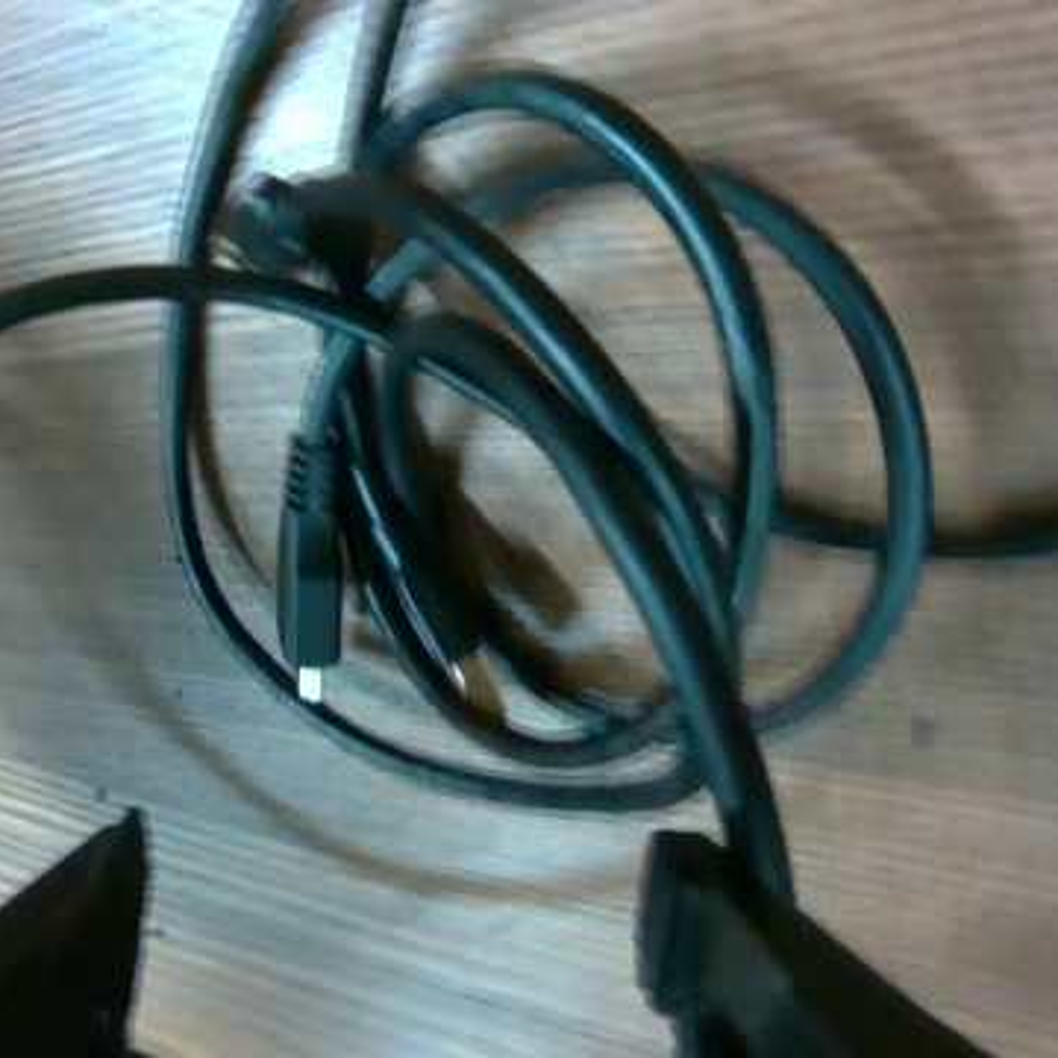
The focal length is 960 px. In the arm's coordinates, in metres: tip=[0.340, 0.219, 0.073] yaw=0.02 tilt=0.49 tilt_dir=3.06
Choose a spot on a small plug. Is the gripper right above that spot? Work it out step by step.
Small plug: pixel (310, 577)
Going straight down, the gripper lands at: (639, 568)
Error right in the image ≈ -0.055 m
Error up in the image ≈ -0.006 m
Image right, in the arm's axes = (cos(yaw), sin(yaw)) = (cos(0.02), sin(0.02)) = (1.000, 0.020)
Image up, in the arm's axes = (-sin(yaw), cos(yaw)) = (-0.020, 1.000)
Move = error right · image right + error up · image up = -0.055 · (1.000, 0.020) + (-0.006) · (-0.020, 1.000) = (-0.055, -0.007) m
Target = tip + move = (0.340, 0.219) + (-0.055, -0.007) = (0.285, 0.212) m
Distance to move = √((-0.055)² + (-0.007)²) = 0.055 m
Lined up (within 0.02 m)? 0.055 ≥ 0.02, so no
